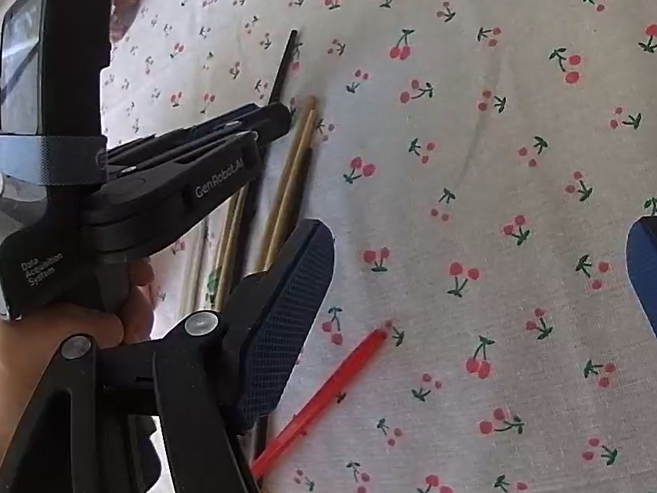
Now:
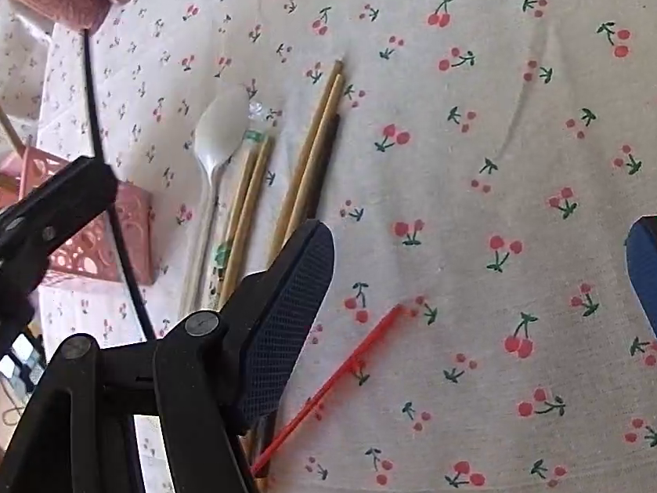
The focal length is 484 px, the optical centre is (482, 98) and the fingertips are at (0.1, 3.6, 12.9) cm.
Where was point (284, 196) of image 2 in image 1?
[264, 228]
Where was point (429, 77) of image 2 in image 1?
[392, 109]
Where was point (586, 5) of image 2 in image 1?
[539, 32]
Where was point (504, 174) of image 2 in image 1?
[461, 203]
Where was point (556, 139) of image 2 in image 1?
[509, 168]
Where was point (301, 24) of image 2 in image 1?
[276, 60]
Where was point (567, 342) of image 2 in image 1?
[523, 365]
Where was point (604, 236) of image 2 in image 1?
[555, 262]
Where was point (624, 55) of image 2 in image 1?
[575, 81]
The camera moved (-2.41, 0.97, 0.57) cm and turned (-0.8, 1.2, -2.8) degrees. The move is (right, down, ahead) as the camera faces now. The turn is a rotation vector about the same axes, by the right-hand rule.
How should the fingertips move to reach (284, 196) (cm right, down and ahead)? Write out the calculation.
Same point in image 1: (264, 228)
Lens distortion: too large to triangulate
Estimated depth: about 22.5 cm
Right of the camera: about -10.0 cm
Down from the camera: about 4.9 cm
Offset = (right, down, depth) - fingertips = (-10.0, 4.9, 22.5) - (0.1, 3.6, 12.9) = (-10.1, 1.3, 9.6) cm
If I closed now, would that point be between the fingertips? no
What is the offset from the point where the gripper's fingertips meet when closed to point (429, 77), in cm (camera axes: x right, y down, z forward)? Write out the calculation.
Same point in image 1: (392, 109)
Lens distortion: small
With the camera's turn undone = (392, 109) rotated by (0.8, -1.2, 2.8) degrees = (381, 98)
Parallax in x = 381 - 429 = -48 px
Pixels from centre = 381 - 482 = -101 px
Depth = (focal length * move right - pixels from centre * move ahead) / parallax = (484 * (-2.41) - (-101) * 0.57) / (-48) = (-1166.44 - (-57.57)) / (-48) = -1108.87 / (-48) = 23.1 cm
Right of the camera = (x - centre x) * depth / focal length = (429 - 482) * 23.1 / 484 = -2.5 cm
Down from the camera = (y - centre y) * depth / focal length = (77 - 98) * 23.1 / 484 = -1.0 cm
Offset = (right, down, depth) - fingertips = (-2.5, -1.0, 23.1) - (0.1, 3.6, 12.9) = (-2.6, -4.6, 10.2) cm
If I closed now, would that point be between the fingertips? no
